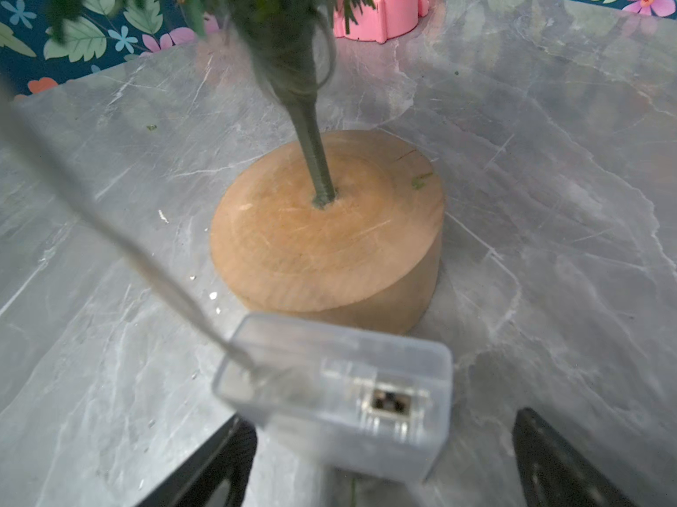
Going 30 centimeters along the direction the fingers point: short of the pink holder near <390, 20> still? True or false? True.
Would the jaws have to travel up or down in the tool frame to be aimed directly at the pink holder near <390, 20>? Move up.
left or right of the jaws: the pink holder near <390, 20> Right, judging by the image.
